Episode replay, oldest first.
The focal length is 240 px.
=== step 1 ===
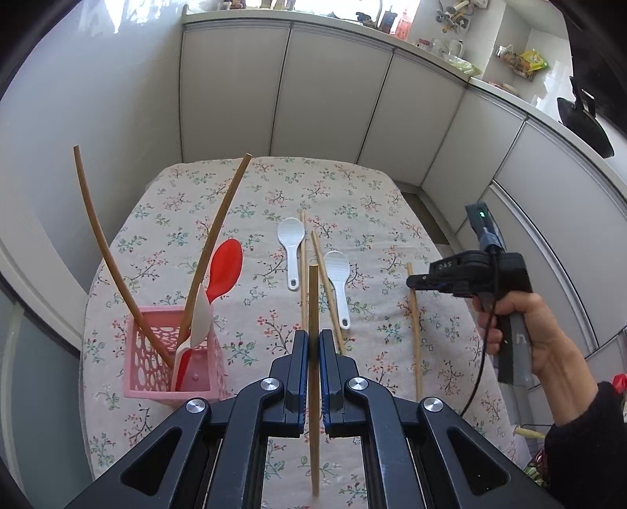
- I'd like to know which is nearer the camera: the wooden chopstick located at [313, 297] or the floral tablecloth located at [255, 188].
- the wooden chopstick
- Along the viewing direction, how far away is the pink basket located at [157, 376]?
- roughly 18.3 centimeters
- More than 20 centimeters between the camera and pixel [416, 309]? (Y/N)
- Y
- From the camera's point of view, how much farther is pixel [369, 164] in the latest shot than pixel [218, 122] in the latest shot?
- roughly 26.9 centimeters
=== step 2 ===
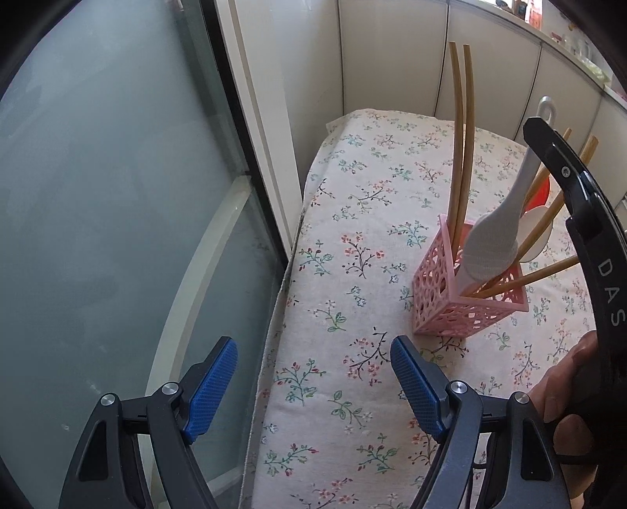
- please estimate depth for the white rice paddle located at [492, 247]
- roughly 11.9 centimeters
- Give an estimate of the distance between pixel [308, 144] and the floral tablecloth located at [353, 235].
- roughly 46.3 centimeters
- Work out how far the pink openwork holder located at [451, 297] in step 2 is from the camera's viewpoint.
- roughly 14.2 centimeters
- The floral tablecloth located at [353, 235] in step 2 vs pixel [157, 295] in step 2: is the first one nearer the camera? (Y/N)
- N
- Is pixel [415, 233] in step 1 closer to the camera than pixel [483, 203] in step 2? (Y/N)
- N
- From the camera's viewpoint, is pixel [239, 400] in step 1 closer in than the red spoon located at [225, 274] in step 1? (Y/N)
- Y
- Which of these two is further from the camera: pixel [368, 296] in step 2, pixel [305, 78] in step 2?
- pixel [305, 78] in step 2
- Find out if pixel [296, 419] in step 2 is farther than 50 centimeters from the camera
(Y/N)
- N
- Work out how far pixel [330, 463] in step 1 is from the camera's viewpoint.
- roughly 20.4 centimeters
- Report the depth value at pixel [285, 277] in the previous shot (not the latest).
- roughly 34.6 centimeters
